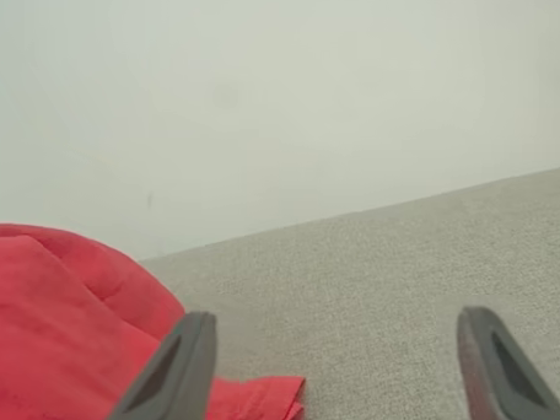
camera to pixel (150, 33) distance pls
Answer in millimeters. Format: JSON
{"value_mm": 622}

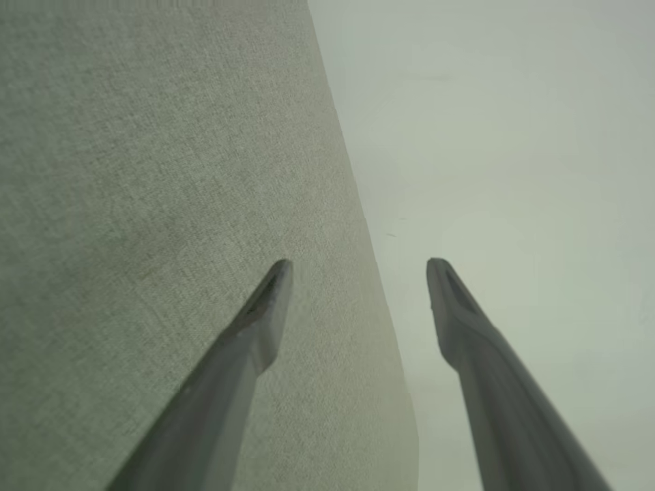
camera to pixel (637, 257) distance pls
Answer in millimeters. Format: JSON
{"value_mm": 563}

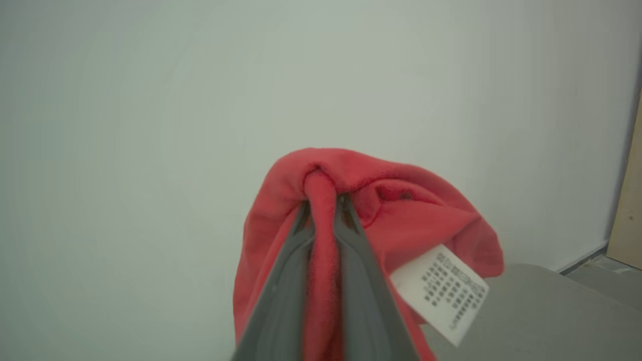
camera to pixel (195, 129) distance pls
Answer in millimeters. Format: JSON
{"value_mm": 440}

